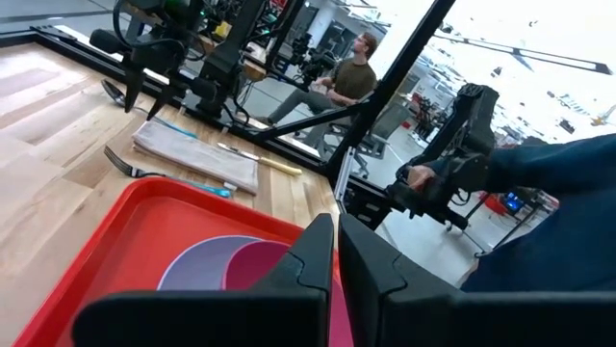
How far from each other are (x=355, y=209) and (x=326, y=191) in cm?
16.6

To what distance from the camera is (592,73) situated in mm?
3162

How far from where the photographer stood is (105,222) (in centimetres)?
35.0

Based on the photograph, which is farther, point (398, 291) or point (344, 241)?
point (344, 241)

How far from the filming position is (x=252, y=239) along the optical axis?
43.4cm

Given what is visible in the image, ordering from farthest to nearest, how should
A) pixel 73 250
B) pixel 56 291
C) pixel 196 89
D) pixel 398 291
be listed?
pixel 196 89 > pixel 73 250 > pixel 56 291 > pixel 398 291

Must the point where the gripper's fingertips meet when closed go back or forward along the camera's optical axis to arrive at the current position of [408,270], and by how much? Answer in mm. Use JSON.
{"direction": "back", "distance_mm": 42}

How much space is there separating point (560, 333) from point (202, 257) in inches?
14.97

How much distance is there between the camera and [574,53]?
330.5 centimetres

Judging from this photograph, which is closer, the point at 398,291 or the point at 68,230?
the point at 398,291

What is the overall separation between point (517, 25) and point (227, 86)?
4260mm

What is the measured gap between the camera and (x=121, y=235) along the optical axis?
1.217ft

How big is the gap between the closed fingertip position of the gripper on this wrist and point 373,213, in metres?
0.86

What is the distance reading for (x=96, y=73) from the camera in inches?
26.83

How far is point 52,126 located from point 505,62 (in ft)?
14.88

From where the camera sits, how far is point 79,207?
37.4cm

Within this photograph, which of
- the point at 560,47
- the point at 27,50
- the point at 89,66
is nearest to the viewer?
the point at 27,50

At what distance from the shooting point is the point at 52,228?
1.099 ft

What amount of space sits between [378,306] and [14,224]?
1.342 ft

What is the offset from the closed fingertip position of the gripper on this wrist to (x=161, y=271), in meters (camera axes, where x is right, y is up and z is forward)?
(-0.183, -0.092, 0.251)

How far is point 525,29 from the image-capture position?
3610 mm

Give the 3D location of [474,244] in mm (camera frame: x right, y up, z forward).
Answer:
(1922, -801, 3633)

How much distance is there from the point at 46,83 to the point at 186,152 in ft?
0.87

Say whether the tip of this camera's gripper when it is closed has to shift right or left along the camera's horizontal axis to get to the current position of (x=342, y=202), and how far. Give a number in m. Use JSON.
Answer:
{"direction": "right", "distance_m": 0.072}

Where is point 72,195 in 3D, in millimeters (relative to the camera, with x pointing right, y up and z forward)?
(-295, -24, 384)

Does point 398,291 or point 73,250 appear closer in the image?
point 398,291

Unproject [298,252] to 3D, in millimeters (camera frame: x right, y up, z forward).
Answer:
(-3, -18, 76)
